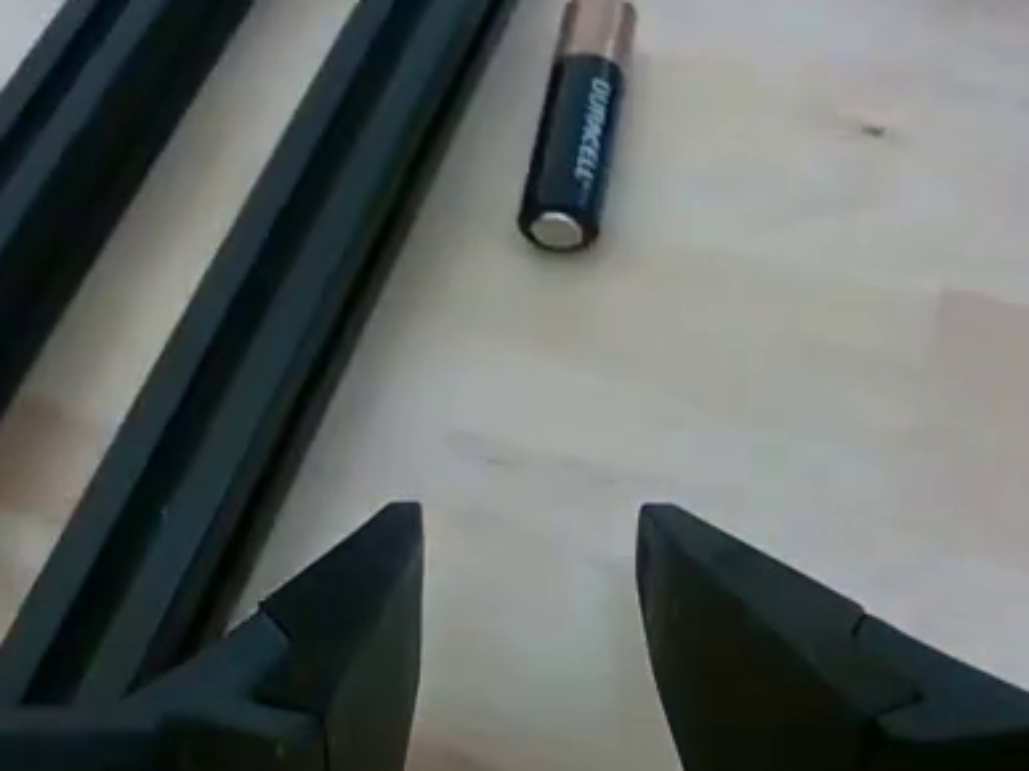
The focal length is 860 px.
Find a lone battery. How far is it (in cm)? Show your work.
Pixel: (565, 120)
Opposite edges: (543, 113), (616, 127)
Apparent span = √((616 − 543)² + (127 − 113)²) = 74 px
Physical span ≈ 1.3 cm
Distance = focal length × physical span ÷ apparent span = 860 × 1.3 ÷ 74 = 15.1 cm
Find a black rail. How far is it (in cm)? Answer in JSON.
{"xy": [232, 317], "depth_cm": 13.5}
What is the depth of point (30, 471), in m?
0.14
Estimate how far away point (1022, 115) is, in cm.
15.0
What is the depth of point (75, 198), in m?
0.15
